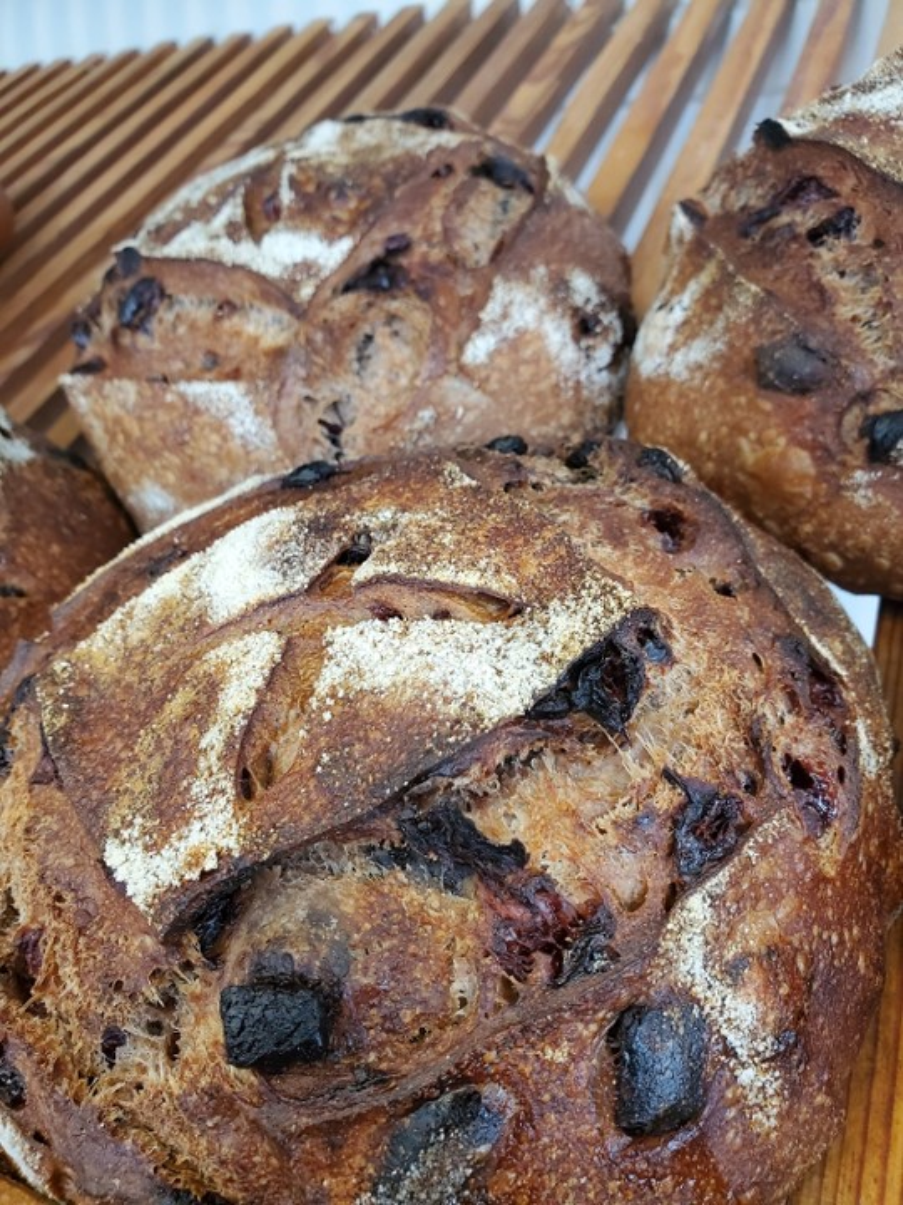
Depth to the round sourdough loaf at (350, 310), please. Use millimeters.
about 569mm
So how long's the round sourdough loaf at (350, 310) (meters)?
about 0.190m
